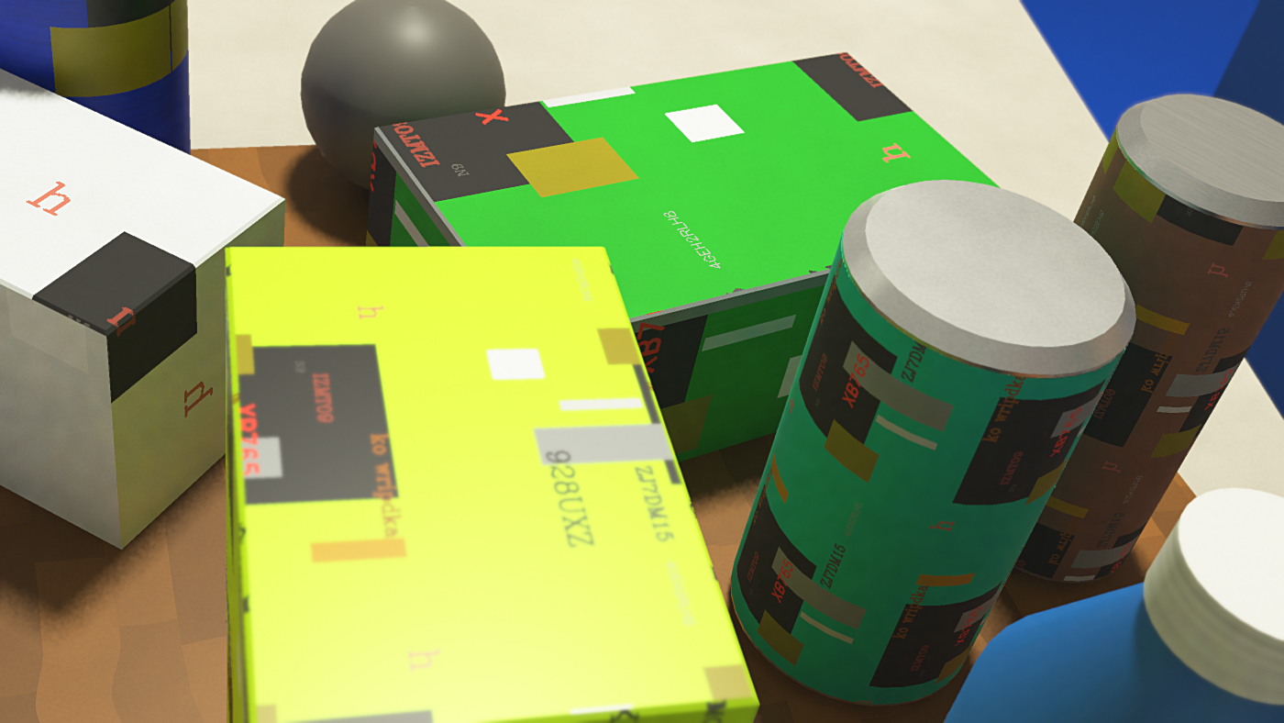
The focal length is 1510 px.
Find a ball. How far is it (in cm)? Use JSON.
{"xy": [392, 75], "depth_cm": 46.5}
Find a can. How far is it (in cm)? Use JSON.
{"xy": [1195, 313], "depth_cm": 36.1}
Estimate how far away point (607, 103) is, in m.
0.460
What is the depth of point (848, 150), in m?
0.464
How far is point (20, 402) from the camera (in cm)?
36.3
